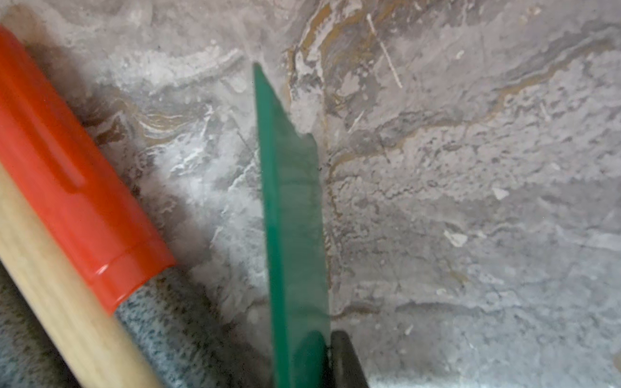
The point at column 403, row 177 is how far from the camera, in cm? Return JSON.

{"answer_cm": 10.8}

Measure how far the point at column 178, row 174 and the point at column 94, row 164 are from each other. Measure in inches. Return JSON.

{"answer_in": 1.1}

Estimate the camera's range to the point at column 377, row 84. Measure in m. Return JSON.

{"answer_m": 0.107}

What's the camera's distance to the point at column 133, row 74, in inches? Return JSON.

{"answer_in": 4.9}

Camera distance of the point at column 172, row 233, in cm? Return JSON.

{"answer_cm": 12.8}

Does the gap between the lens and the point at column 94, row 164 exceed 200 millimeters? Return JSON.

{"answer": false}

